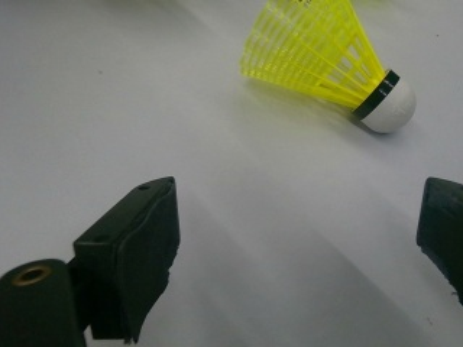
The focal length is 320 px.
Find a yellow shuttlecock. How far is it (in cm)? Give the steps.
Pixel: (308, 54)
Edges: (257, 20), (408, 85)
Size in pixels = sqrt((408 - 257)^2 + (85 - 20)^2) = 164 px
Actual size ≈ 7.3 cm
Depth = focal length * actual size / size in pixels = 320 * 7.3 / 164 = 14.2 cm
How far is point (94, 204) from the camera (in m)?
0.121
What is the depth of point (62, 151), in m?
0.133
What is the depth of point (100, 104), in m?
0.150
